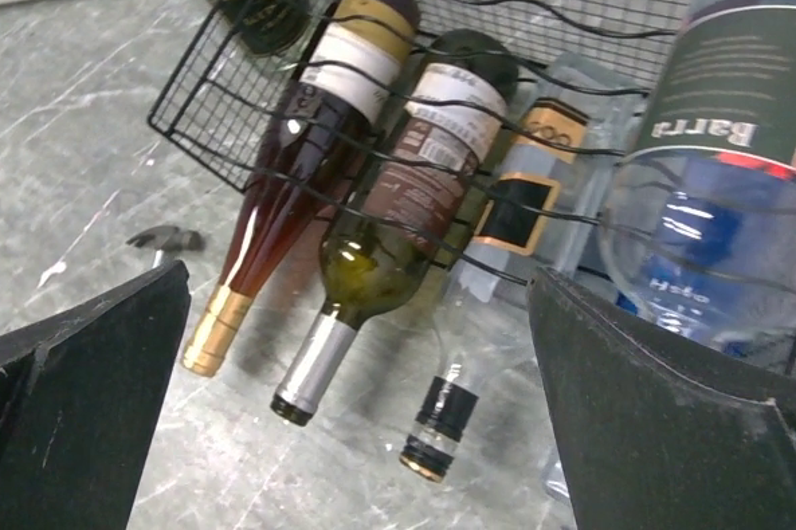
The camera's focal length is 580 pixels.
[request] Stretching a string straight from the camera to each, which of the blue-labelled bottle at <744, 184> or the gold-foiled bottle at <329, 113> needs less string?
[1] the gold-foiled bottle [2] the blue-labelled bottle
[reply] 2
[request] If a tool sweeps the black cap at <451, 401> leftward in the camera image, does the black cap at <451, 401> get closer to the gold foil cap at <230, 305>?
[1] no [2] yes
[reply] 2
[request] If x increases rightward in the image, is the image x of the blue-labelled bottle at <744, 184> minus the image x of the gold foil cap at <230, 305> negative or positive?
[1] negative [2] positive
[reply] 2
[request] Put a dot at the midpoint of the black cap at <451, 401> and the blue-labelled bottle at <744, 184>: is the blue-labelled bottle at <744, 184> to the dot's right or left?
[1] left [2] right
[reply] 2
